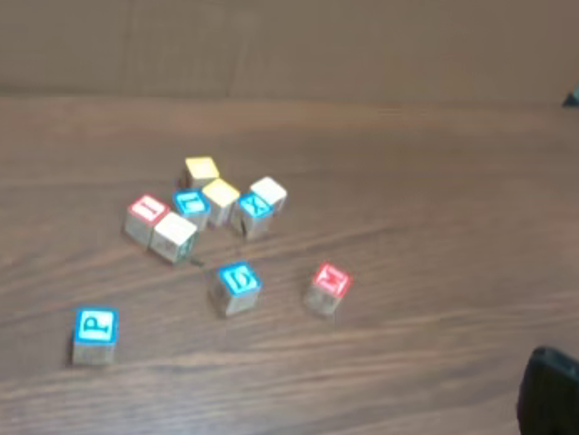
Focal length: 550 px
hand lateral shift for the cream picture cube located at x=176, y=231 (millimetres; count right as positive): -47
the blue-faced block located at x=235, y=290 along-axis distance ahead of gripper (millimetres): 305
gripper advance to level with the cream picture cube located at x=176, y=231 (millimetres): 357
sideways move to the blue-faced block located at x=235, y=290 (millimetres; positive means right): +6
